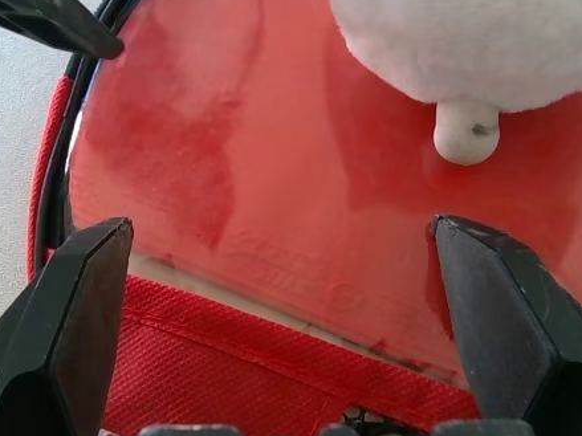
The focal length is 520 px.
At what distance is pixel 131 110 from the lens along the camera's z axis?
156mm

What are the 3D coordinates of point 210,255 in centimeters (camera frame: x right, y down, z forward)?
(-2.2, 1.0, 14.1)

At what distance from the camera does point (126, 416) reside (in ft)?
0.405

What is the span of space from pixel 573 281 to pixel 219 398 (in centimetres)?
9.0

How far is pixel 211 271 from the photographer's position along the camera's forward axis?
0.461 feet

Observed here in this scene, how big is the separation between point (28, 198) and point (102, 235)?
0.224 feet

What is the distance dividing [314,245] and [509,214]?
50 mm

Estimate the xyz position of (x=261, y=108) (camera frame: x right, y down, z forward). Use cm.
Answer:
(-0.9, -3.2, 15.2)

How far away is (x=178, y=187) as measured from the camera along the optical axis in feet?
0.484

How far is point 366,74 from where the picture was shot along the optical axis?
15.1 cm

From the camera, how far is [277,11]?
0.161 m

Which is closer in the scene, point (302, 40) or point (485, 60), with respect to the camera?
point (485, 60)

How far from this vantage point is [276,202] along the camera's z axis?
14.3 cm

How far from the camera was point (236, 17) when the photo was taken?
16.2 cm

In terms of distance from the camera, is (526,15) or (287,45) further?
(287,45)

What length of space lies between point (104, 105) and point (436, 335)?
11.6cm

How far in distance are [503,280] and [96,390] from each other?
0.076 meters

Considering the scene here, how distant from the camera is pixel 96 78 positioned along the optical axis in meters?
0.159

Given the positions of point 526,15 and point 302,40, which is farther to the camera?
point 302,40

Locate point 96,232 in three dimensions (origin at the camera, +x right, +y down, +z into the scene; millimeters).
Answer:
(-40, 3, 105)

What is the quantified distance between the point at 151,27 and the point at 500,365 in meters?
0.139
